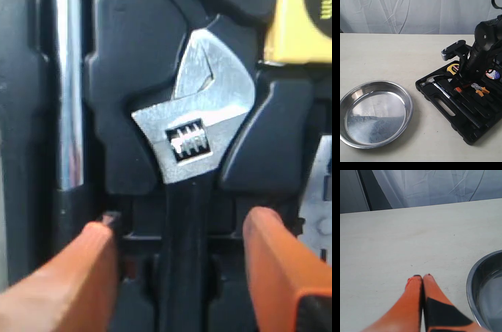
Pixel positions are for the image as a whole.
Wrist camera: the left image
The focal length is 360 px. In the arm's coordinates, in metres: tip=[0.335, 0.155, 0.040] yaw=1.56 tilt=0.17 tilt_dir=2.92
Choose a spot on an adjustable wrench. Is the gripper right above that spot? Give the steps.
Adjustable wrench: at (192, 134)
Spot straight below the gripper: (183, 204)
Offset right in the image ≈ 0.003 m
Offset up in the image ≈ 0.030 m
Image right, in the arm's axes = (cos(yaw), sin(yaw)) = (cos(1.56), sin(1.56)) = (0.011, 1.000)
Image up, in the arm's axes = (-sin(yaw), cos(yaw)) = (-1.000, 0.011)
Move = offset right · image right + offset up · image up = 0.003 · (0.011, 1.000) + 0.030 · (-1.000, 0.011) = (-0.030, 0.003) m
New position = tip + move = (0.335, 0.155) + (-0.030, 0.003) = (0.305, 0.158) m
Length of the move = √((-0.030)² + 0.003²) = 0.030 m
Lined up (within 0.02 m)? 0.030 ≥ 0.02, so no
